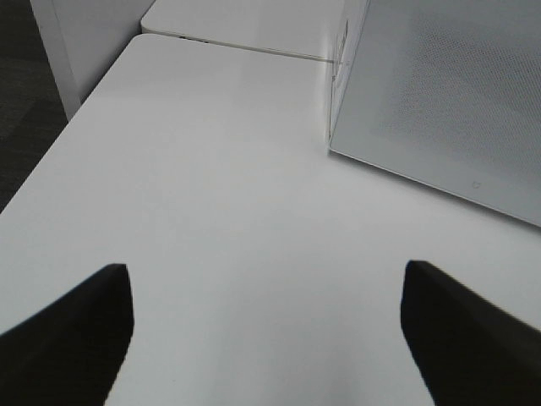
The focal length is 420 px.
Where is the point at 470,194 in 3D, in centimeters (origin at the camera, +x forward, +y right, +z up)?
(49.4, 23.7, -1.2)

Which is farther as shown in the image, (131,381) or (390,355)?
(390,355)

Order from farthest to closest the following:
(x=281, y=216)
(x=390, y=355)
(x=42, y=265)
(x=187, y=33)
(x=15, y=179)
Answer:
(x=15, y=179) > (x=187, y=33) > (x=281, y=216) > (x=42, y=265) > (x=390, y=355)

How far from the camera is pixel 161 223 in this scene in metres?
0.45

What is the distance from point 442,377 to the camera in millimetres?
99

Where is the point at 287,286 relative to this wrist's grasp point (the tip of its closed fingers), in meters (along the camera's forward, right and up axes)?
(0.290, 0.019, -0.068)

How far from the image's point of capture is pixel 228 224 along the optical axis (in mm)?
456

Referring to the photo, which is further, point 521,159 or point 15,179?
point 15,179

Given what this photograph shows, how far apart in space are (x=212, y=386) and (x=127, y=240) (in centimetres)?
17.1

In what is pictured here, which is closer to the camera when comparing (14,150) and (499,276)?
(499,276)

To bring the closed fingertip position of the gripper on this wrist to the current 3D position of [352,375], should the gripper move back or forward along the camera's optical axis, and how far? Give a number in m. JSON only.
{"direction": "forward", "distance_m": 0.238}

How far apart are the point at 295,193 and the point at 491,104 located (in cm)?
22.2

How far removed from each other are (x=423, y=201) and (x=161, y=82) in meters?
0.40

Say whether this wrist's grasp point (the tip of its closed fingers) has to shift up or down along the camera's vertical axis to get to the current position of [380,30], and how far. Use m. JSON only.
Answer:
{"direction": "up", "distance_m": 0.177}

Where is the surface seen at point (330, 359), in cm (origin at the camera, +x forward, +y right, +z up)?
(36.6, 5.4, -15.3)

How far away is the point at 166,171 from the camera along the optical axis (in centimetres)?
50.1

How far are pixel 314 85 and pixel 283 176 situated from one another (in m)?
0.20

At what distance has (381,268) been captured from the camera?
1.418ft

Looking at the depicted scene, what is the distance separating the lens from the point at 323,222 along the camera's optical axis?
1.533ft

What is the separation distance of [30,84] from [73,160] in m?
1.40

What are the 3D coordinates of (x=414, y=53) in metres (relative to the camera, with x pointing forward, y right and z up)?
(0.410, 0.142, 0.128)

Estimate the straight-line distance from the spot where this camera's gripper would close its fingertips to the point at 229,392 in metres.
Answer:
0.26

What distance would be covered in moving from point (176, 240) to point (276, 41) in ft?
1.43

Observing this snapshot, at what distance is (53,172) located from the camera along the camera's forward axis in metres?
0.49

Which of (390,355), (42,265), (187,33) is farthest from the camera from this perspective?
(187,33)

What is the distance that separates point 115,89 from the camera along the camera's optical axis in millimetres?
601

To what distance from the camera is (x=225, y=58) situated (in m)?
0.68
